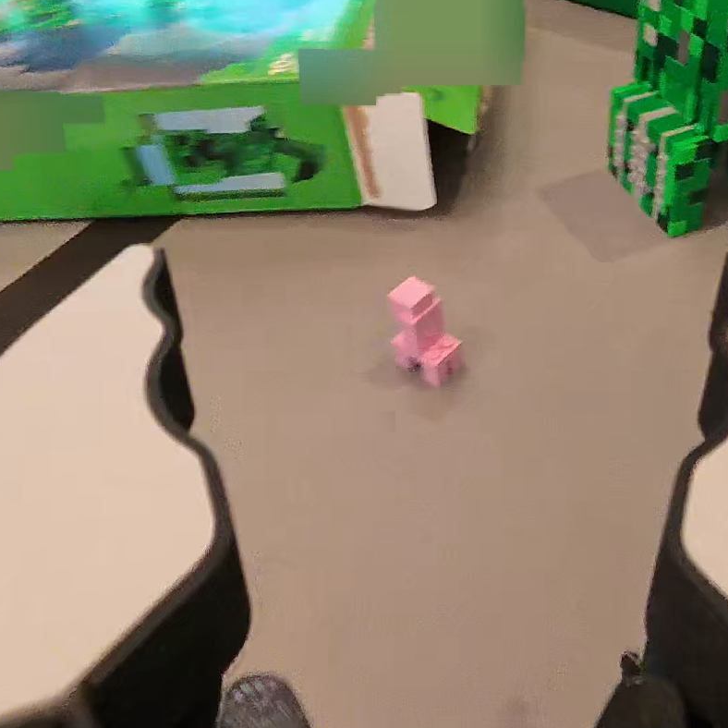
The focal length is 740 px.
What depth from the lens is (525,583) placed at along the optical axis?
240mm

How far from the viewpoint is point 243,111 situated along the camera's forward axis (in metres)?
0.358

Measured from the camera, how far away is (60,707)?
0.213 ft

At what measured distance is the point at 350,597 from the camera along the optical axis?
25.0 cm

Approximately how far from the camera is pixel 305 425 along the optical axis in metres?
0.301

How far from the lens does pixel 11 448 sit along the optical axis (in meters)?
0.088

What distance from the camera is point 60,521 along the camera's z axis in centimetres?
8.0
